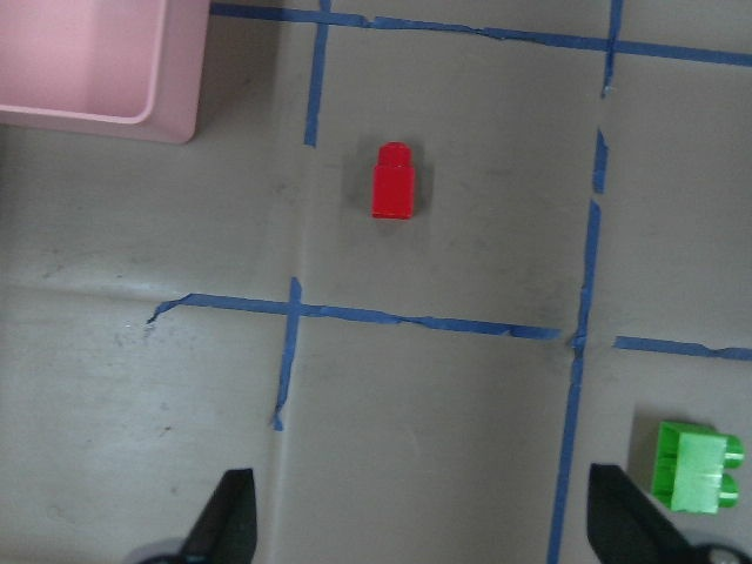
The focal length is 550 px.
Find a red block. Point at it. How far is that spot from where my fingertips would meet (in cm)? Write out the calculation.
Where the fingertips would meet: pixel (418, 478), depth ≈ 16.0 cm
Red block: pixel (393, 173), depth ≈ 41.6 cm
Forward = object depth - fingertip depth = 41.6 - 16.0 = 25.6 cm
Right of the fingertips ≈ -0.1 cm
Down from the fingertips ≈ -14.0 cm
Total distance = sqrt(forward^2 + right^2 + down^2) = sqrt(25.6^2 + (-0.1)^2 + (-14.0)^2) = 29.2 cm
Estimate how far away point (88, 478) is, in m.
0.458
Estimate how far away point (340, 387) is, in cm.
45.4
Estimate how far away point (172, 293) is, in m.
0.453
